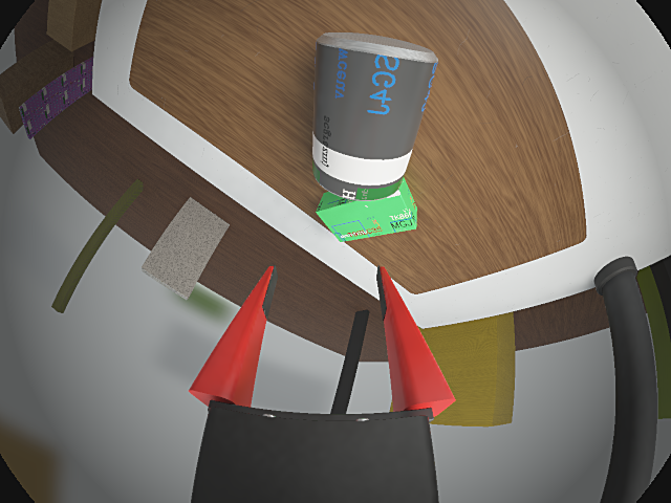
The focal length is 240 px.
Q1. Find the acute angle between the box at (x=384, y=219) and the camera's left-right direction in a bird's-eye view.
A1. 31°

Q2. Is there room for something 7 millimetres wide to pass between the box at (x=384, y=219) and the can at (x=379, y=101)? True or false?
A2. True

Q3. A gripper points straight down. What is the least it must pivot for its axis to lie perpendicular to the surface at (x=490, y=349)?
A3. 90°

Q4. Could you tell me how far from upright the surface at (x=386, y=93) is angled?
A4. 73°

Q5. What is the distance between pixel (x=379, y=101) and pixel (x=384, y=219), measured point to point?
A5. 138 millimetres

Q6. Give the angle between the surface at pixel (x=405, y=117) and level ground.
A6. 41°

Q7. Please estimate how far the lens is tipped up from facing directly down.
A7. 56°

